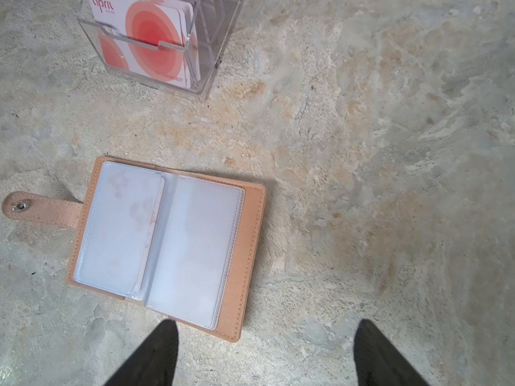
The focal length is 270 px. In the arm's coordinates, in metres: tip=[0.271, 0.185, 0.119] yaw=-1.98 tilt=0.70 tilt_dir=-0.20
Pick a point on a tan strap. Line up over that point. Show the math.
Tan strap: pixel (29, 207)
Spot straight below the gripper: (289, 286)
Offset right in the image ≈ -0.231 m
Offset up in the image ≈ 0.056 m
Image right, in the arm's axes = (cos(yaw), sin(yaw)) = (cos(-1.98), sin(-1.98)) = (-0.398, -0.917)
Image up, in the arm's axes = (-sin(yaw), cos(yaw)) = (0.917, -0.398)
Move = offset right * image right + offset up * image up = -0.231 * (-0.398, -0.917) + 0.056 * (0.917, -0.398) = (0.143, 0.190) m
Target = tip + move = (0.271, 0.185) + (0.143, 0.190) = (0.414, 0.375) m
Length of the move = sqrt(0.143^2 + 0.190^2) = 0.238 m
Lined up to begin with (within 0.02 m)? 0.238 >= 0.02, so no
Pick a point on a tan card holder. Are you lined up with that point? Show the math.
Tan card holder: pixel (168, 227)
Spot straight below the gripper: (289, 286)
Offset right in the image ≈ -0.095 m
Offset up in the image ≈ 0.040 m
Image right, in the arm's axes = (cos(yaw), sin(yaw)) = (cos(-1.98), sin(-1.98)) = (-0.398, -0.917)
Image up, in the arm's axes = (-sin(yaw), cos(yaw)) = (0.917, -0.398)
Move = offset right * image right + offset up * image up = -0.095 * (-0.398, -0.917) + 0.040 * (0.917, -0.398) = (0.074, 0.071) m
Target = tip + move = (0.271, 0.185) + (0.074, 0.071) = (0.345, 0.256) m
Length of the move = sqrt(0.074^2 + 0.071^2) = 0.103 m
Lined up (within 0.02 m)? 0.103 >= 0.02, so no
